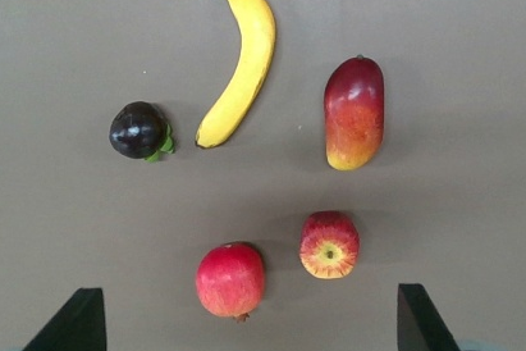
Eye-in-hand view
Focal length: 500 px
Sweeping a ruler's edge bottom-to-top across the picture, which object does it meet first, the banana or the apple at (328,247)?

The apple.

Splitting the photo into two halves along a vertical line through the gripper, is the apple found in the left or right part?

Right.

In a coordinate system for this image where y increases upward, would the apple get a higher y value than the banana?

No.

